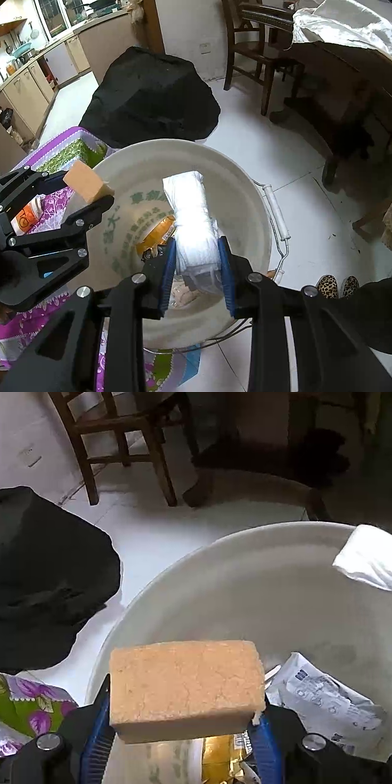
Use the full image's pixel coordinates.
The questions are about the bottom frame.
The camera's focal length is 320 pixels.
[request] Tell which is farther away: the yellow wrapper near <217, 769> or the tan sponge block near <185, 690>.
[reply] the yellow wrapper
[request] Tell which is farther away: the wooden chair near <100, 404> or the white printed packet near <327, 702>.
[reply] the wooden chair
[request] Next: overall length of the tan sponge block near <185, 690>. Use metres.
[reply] 0.048m
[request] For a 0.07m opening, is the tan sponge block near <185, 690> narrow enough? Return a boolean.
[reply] true
